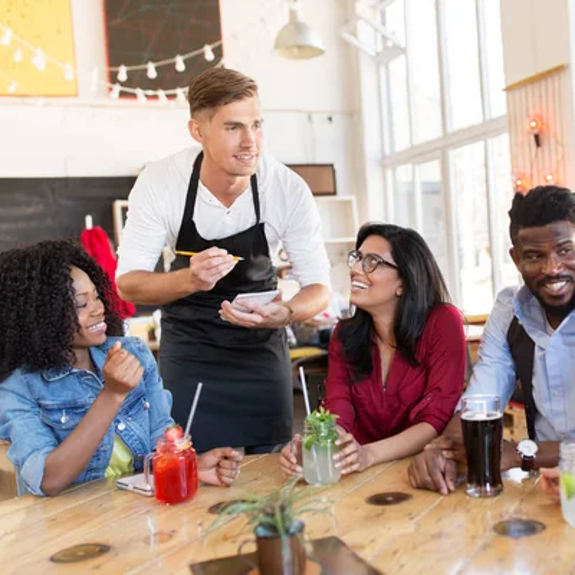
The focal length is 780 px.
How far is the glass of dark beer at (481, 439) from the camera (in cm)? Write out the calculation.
Edge pixels: (481, 394), (481, 497)
Real size ≈ 21.3 cm
Size in pixels = 497 - 394 = 103 px
Distance from the camera = focal length * real size / size in pixels = 780 * 21.3 / 103 = 161.3 cm
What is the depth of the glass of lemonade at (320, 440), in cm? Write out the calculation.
Edge pixels: (320, 406), (323, 484)
Real size ≈ 17.8 cm
Size in pixels = sqrt((323 - 320)^2 + (484 - 406)^2) = 78 px
Distance from the camera = focal length * real size / size in pixels = 780 * 17.8 / 78 = 178.0 cm
